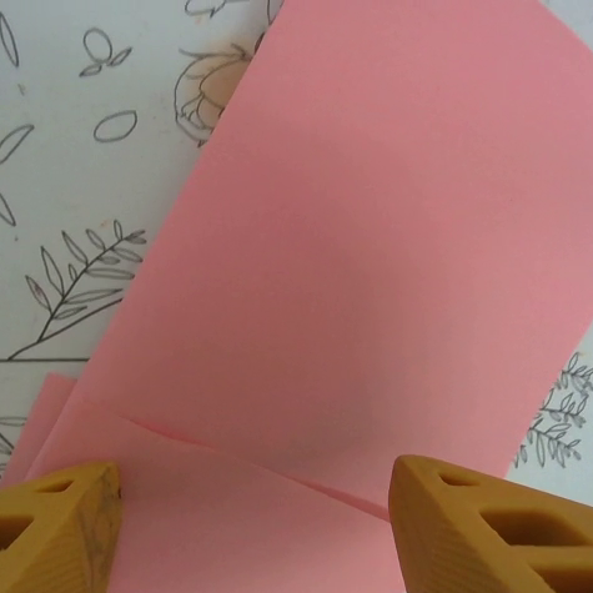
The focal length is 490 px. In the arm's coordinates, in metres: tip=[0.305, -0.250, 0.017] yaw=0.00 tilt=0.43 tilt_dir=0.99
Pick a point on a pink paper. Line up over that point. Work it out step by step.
Pink paper: at (215, 527)
Going straight down, the gripper lands at: (245, 467)
Error right in the image ≈ -0.006 m
Error up in the image ≈ -0.013 m
Image right, in the arm's axes = (cos(yaw), sin(yaw)) = (cos(0.00), sin(0.00)) = (1.000, 0.000)
Image up, in the arm's axes = (-sin(yaw), cos(yaw)) = (0.000, 1.000)
Move = error right × image right + error up × image up = -0.006 × (1.000, 0.000) + (-0.013) × (0.000, 1.000) = (-0.006, -0.013) m
New position = tip + move = (0.305, -0.250) + (-0.006, -0.013) = (0.299, -0.263) m
Length of the move = √((-0.006)² + (-0.013)²) = 0.014 m
Lined up before the move (within 0.02 m)? 0.014 < 0.02, so yes
